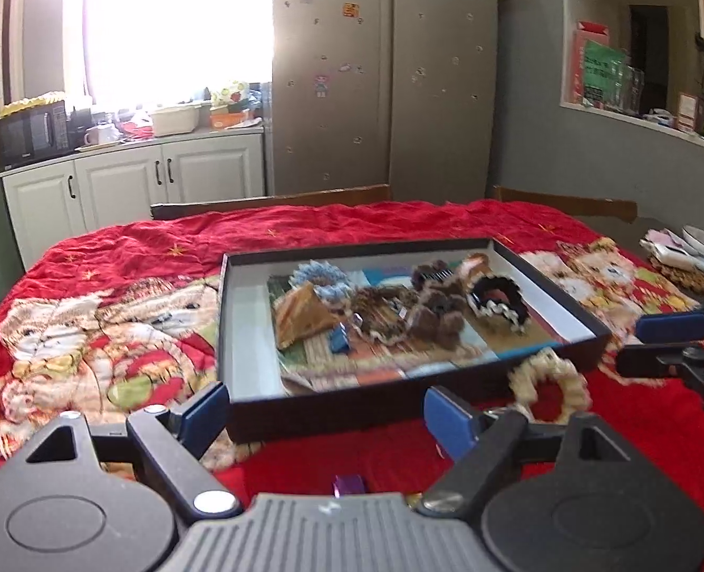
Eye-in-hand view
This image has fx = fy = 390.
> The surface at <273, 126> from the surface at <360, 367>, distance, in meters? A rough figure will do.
1.2
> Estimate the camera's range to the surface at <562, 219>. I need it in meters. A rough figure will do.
0.7
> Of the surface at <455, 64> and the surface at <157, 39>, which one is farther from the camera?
surface at <157, 39>
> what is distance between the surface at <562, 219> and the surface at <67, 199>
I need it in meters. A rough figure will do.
2.0
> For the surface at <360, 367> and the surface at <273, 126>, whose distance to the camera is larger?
surface at <273, 126>
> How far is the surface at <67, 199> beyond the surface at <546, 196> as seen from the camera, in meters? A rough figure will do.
0.6
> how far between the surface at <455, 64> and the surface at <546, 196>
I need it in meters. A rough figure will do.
0.8
